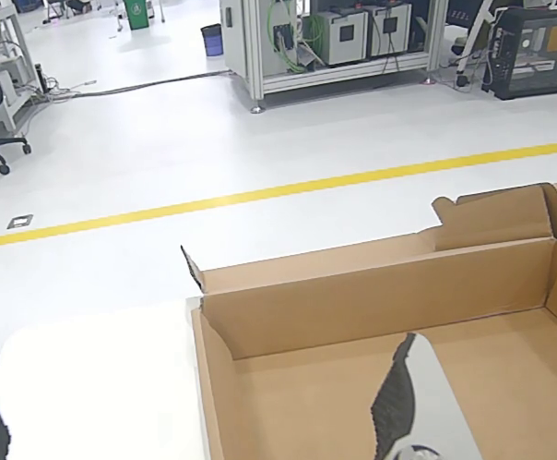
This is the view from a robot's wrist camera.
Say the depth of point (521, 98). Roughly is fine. 10 feet
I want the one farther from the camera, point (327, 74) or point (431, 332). point (327, 74)
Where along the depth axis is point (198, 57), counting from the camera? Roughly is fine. 14 feet
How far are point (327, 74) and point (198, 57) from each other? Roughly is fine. 5 feet
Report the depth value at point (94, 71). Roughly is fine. 14 feet
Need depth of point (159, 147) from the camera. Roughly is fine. 9 feet
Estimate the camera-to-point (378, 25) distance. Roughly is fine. 10 feet
